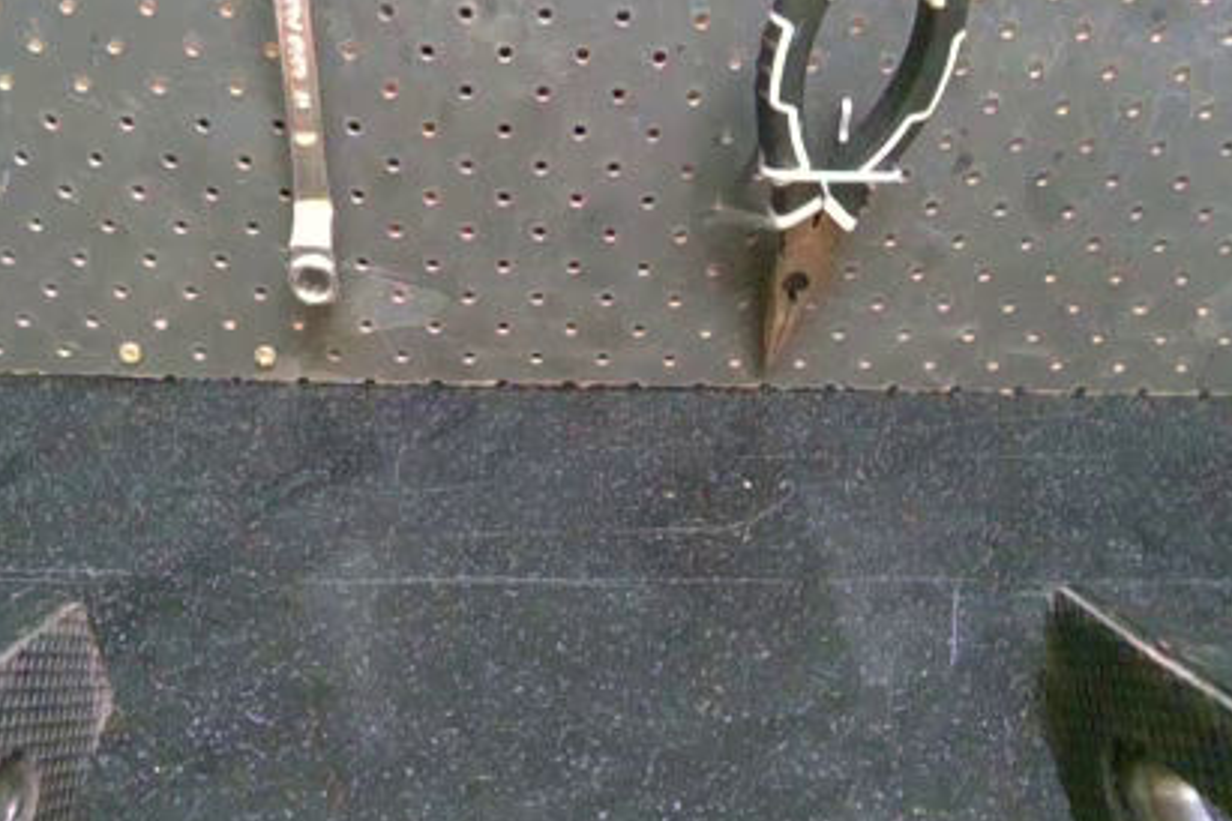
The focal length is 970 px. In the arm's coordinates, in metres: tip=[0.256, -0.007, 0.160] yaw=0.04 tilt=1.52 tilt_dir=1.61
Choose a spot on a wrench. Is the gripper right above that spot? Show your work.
Wrench: at (289, 25)
Spot straight below the gripper: below the picture
Error right in the picture ~ -0.098 m
Error up in the picture ~ 0.237 m
Picture right, in the arm's axes = (cos(yaw), sin(yaw)) = (cos(0.04), sin(0.04)) = (0.999, 0.040)
Picture up, in the arm's axes = (-sin(yaw), cos(yaw)) = (-0.040, 0.999)
Move = error right * picture right + error up * picture up = -0.098 * (0.999, 0.040) + 0.237 * (-0.040, 0.999) = (-0.107, 0.233) m
New position = tip + move = (0.256, -0.007) + (-0.107, 0.233) = (0.149, 0.226) m
Distance to move = sqrt((-0.107)**2 + 0.233**2) = 0.256 m
Lined up (within 0.02 m)? 0.256 >= 0.02, so no
